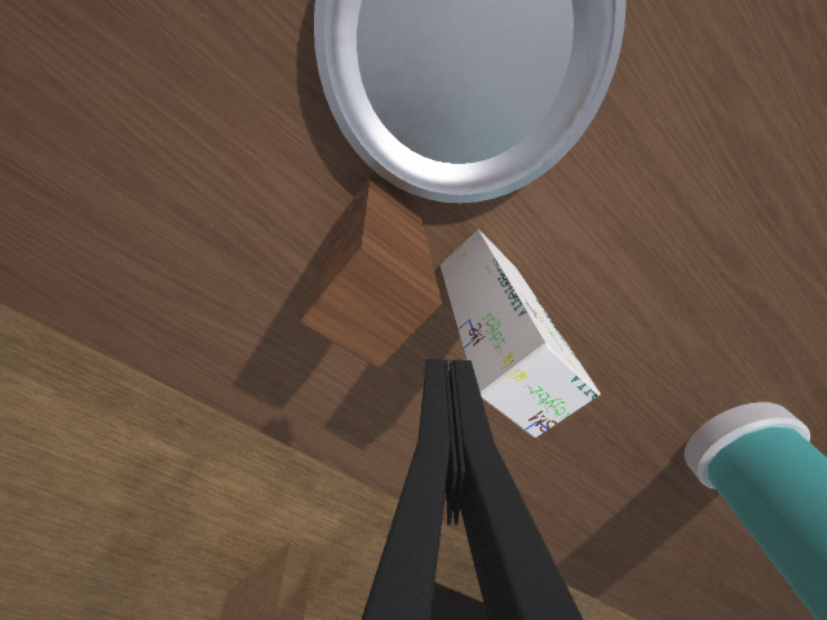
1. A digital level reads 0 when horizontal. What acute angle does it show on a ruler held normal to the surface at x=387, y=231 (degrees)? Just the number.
0
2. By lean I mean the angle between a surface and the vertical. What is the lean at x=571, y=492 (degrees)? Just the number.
90
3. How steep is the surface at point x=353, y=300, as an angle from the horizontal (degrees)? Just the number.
0
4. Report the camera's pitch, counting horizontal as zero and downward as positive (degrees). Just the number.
59
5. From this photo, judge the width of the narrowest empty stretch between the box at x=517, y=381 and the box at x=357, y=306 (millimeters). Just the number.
29
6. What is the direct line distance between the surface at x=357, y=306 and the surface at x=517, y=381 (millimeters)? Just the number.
63
